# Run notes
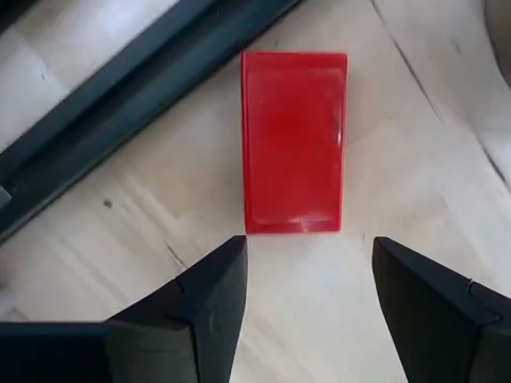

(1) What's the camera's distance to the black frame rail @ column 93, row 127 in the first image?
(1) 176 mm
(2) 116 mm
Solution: (2) 116 mm
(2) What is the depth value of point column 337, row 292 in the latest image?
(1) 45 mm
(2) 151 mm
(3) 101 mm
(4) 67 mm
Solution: (2) 151 mm
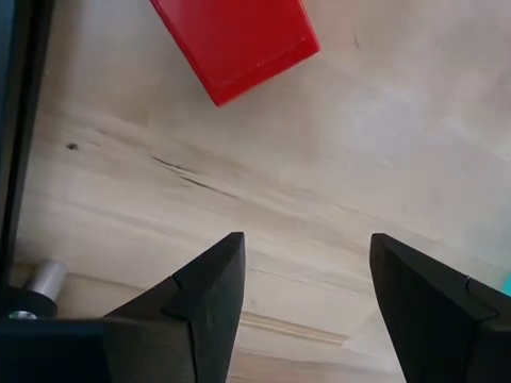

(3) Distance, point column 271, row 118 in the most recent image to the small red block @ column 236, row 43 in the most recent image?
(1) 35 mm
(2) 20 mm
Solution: (1) 35 mm
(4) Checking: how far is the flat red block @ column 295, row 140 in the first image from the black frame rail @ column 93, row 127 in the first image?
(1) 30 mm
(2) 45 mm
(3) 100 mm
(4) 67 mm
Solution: (4) 67 mm
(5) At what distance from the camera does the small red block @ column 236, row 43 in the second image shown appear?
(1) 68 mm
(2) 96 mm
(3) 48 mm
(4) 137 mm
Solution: (2) 96 mm
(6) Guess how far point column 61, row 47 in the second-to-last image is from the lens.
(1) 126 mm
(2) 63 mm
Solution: (1) 126 mm
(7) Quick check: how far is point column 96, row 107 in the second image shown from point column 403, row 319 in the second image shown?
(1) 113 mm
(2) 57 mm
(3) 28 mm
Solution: (1) 113 mm
